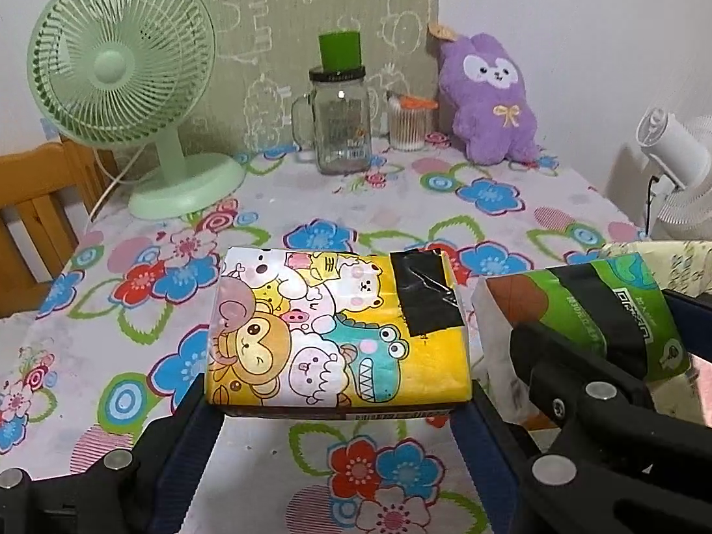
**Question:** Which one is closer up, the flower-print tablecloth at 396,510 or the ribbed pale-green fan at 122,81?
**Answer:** When the flower-print tablecloth at 396,510 and the ribbed pale-green fan at 122,81 are compared by distance to the camera, the closer is the flower-print tablecloth.

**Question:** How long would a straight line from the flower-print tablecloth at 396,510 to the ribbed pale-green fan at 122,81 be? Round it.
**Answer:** From the flower-print tablecloth at 396,510 to the ribbed pale-green fan at 122,81 it is 0.43 meters.

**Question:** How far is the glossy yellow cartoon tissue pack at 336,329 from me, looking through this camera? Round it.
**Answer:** The estimated depth of the glossy yellow cartoon tissue pack at 336,329 from the camera is 0.11 meters.

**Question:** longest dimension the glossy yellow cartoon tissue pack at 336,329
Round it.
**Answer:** Taking its longest dimension, the glossy yellow cartoon tissue pack at 336,329 measures about 0.07 meters.

